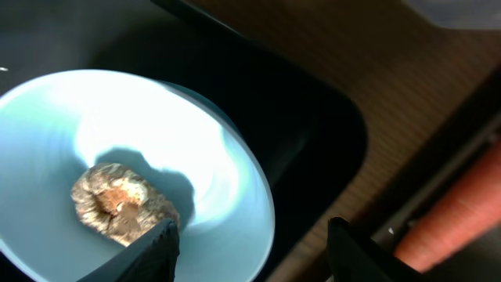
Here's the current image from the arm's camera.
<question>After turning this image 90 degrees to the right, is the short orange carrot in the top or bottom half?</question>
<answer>bottom</answer>
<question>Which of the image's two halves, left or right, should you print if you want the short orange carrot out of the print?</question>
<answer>left</answer>
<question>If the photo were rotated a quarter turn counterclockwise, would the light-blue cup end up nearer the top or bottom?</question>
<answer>bottom</answer>
